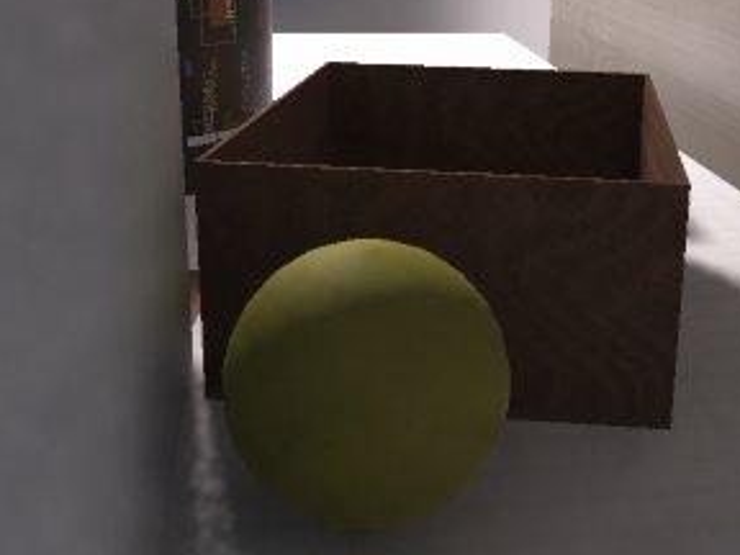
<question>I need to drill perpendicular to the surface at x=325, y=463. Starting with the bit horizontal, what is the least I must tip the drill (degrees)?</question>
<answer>Around 4°</answer>
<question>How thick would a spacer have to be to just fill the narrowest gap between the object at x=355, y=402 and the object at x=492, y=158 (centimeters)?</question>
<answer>Around 1.7 centimeters</answer>
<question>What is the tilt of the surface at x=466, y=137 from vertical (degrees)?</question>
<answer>Around 0°</answer>
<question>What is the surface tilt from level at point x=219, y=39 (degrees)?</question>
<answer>Around 90°</answer>
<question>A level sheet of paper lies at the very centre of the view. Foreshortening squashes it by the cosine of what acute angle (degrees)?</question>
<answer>Around 69°</answer>
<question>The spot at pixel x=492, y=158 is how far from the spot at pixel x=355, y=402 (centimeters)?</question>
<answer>Around 26.5 centimeters</answer>
